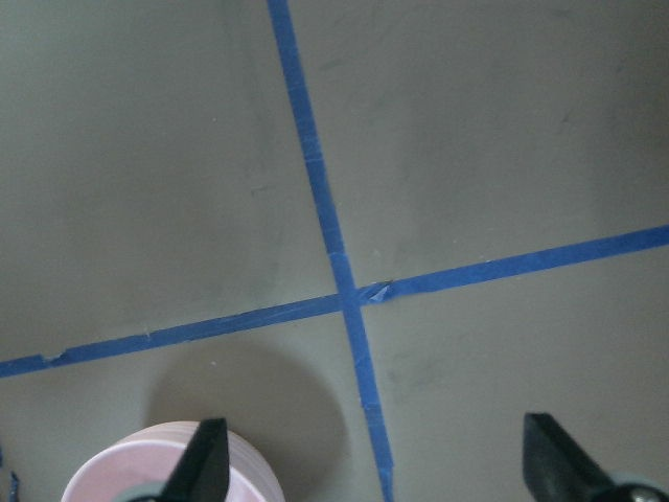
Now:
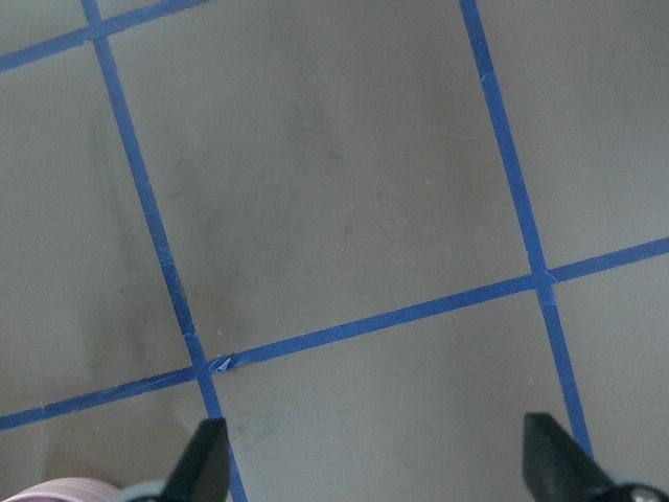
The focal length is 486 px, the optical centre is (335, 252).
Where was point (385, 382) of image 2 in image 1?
[592, 328]
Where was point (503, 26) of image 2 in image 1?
out of view
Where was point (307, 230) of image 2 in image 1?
[509, 120]
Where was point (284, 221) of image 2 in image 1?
[478, 106]
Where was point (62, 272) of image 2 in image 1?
[176, 165]
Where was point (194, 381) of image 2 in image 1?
[339, 312]
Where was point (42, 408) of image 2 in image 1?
[146, 335]
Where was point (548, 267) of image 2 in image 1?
out of view
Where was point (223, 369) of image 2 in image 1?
[377, 300]
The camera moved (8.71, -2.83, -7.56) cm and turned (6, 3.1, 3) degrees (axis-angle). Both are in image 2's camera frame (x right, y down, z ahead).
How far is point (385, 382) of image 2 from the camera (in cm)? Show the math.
Same point in image 1: (592, 328)
Lens distortion: small
Corrected for the turn = (592, 328) rotated by (-6, -3.1, -3) degrees = (569, 365)
Parallax in x = 569 - 385 = 184 px
Pixels from centre = 569 - 335 = 234 px
Depth = (focal length × move right - pixels from centre × move ahead) / parallax = (486 × 8.71 - 234 × (-7.56)) / 184 = (4233.06 - (-1769.04)) / 184 = 6002.1 / 184 = 32.6 cm
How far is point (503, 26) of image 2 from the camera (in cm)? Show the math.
Same point in image 1: out of view, so can't triangulate
Depth ≈ 30.5 cm
